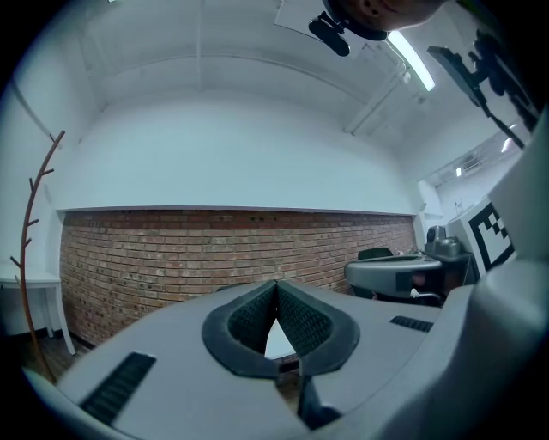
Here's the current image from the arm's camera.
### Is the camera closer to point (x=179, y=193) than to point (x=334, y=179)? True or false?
true

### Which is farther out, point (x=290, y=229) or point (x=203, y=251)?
point (x=290, y=229)

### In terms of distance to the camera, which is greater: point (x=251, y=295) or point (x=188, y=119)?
point (x=188, y=119)

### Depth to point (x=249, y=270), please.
~93.1 centimetres

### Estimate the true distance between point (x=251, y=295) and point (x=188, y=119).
~164.2 centimetres

